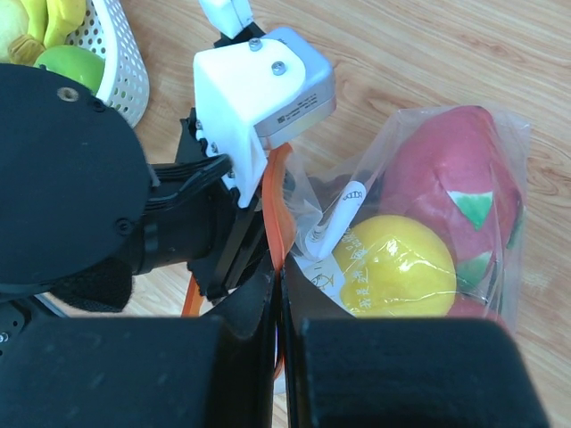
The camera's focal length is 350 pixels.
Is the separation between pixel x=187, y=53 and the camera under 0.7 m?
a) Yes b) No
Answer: a)
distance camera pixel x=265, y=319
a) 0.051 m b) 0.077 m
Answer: b)
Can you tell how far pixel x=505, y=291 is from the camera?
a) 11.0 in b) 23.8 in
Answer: a)
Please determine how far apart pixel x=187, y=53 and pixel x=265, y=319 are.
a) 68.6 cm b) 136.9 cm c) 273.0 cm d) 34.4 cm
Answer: d)
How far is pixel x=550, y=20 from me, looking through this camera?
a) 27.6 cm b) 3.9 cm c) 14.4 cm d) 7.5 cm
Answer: a)
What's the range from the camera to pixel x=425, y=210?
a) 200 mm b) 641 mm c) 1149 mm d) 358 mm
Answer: a)
